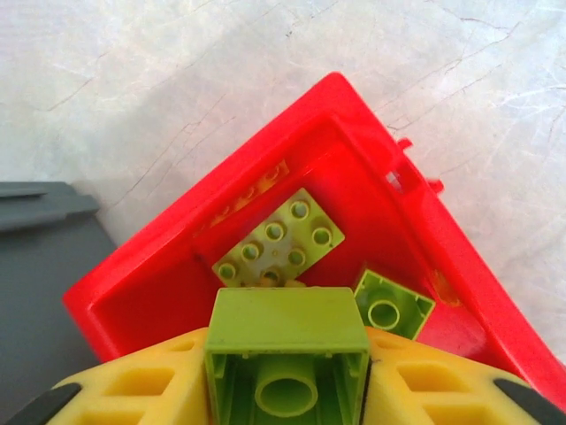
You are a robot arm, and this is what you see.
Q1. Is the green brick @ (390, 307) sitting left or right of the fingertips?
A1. right

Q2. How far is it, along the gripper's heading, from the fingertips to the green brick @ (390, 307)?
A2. about 4.9 centimetres

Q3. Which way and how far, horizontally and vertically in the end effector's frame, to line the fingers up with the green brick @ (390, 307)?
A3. right 4.6 centimetres, then down 3.0 centimetres

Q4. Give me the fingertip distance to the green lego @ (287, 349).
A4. about 2.4 centimetres

